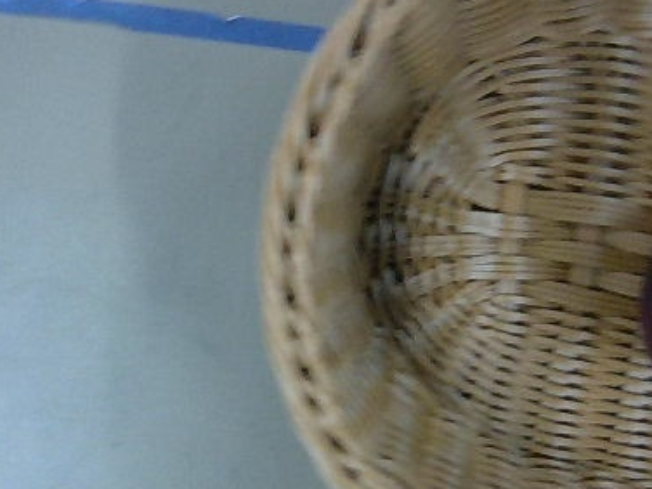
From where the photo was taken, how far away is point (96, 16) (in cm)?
30.7

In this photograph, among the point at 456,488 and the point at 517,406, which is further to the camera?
the point at 517,406

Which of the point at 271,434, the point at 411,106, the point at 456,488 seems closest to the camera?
the point at 456,488

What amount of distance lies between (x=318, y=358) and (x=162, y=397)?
100mm

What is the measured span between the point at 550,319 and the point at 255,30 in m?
0.16

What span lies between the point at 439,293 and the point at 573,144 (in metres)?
0.08

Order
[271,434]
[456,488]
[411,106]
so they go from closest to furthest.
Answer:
[456,488] < [411,106] < [271,434]

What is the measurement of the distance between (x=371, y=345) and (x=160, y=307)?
8.6cm

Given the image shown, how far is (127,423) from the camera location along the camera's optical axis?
325mm

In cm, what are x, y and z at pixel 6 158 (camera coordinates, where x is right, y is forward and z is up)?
(-12.3, 31.1, 3.3)

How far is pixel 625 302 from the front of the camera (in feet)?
1.05

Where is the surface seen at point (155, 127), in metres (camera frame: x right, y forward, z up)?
(-0.065, 0.312, 0.045)

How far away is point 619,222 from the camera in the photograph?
31.5 centimetres

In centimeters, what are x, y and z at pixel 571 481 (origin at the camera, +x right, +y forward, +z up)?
(9.6, 31.2, -9.3)

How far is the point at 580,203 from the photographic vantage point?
314 mm

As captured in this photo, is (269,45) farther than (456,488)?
Yes

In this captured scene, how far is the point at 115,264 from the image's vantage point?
0.32 metres

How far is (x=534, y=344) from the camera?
31.9 cm

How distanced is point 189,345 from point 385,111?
0.12 meters

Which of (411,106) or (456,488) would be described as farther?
(411,106)

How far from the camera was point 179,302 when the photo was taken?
320 mm

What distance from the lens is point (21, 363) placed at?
1.051ft

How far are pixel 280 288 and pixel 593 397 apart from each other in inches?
5.80
